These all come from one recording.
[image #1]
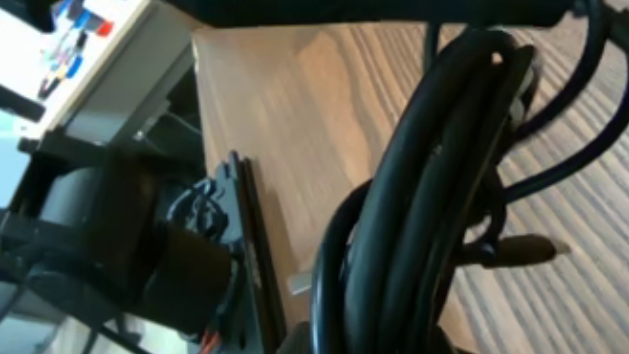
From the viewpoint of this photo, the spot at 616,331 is 233 millimetres away.
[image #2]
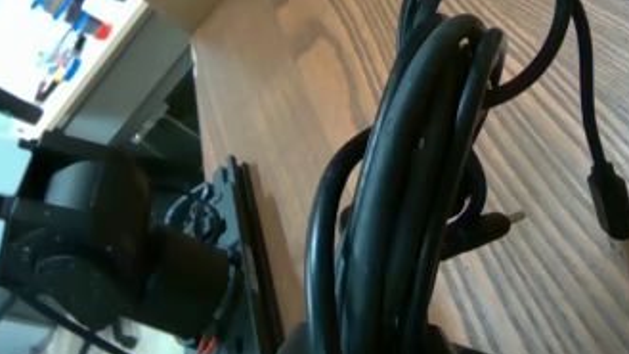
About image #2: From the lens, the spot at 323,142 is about 467 millimetres away.
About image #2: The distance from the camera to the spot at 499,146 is 325 millimetres.
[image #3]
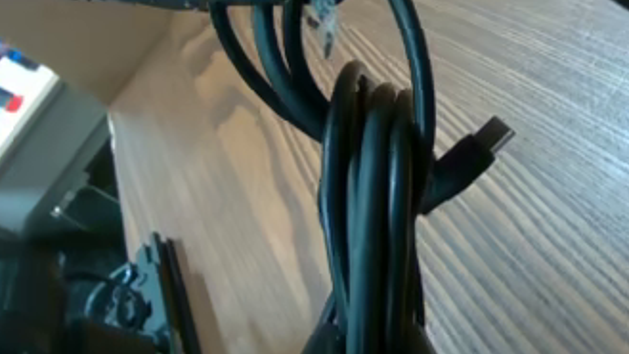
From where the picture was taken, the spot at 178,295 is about 473 millimetres away.
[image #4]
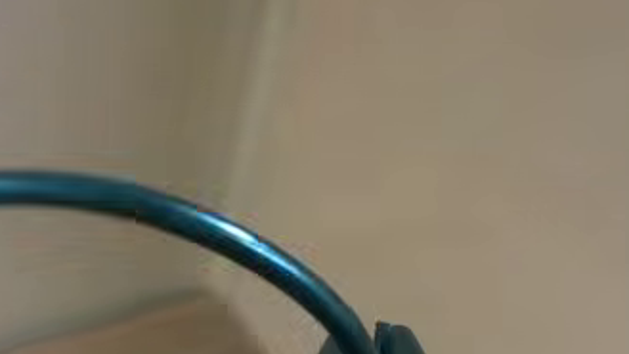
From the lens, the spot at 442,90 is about 431 millimetres away.
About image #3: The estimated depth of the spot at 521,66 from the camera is 325 millimetres.
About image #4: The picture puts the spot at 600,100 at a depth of 336 millimetres.
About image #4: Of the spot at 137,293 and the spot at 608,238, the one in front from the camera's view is the spot at 608,238.
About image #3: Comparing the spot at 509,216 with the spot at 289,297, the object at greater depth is the spot at 289,297.
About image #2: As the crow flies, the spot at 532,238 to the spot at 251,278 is 194 millimetres.
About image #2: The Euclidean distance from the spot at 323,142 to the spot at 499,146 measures 169 millimetres.
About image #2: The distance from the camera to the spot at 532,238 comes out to 283 millimetres.
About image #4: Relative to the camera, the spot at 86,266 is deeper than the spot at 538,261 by 261 millimetres.
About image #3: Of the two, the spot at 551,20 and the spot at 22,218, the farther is the spot at 22,218.
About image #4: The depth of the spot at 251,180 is 657 millimetres.
